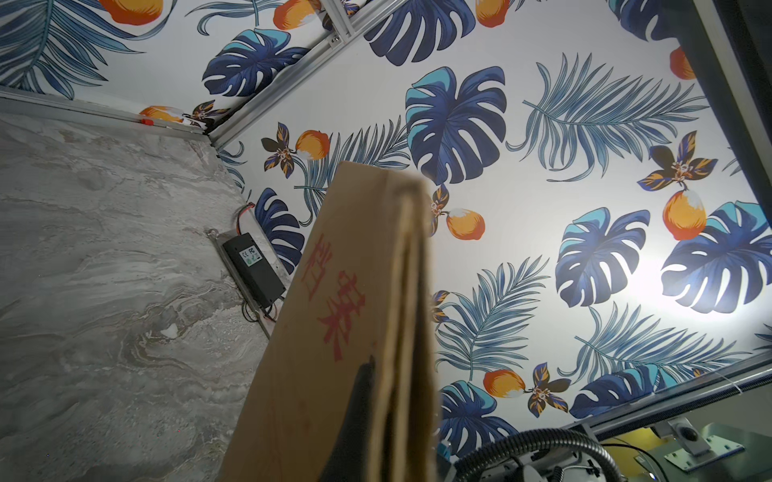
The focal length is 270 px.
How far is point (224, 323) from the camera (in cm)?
43.9
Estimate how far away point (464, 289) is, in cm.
65.8
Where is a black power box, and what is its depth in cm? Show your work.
Location: (253, 266)
Endpoints: (235, 237), (274, 301)
Size in the image = sqrt((274 - 235)**2 + (301 - 237)**2) = 75 px
Actual size ~ 13.9 cm
Depth = focal length * actual size / size in the image = 270 * 13.9 / 75 = 50.0 cm
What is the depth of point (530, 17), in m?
0.554
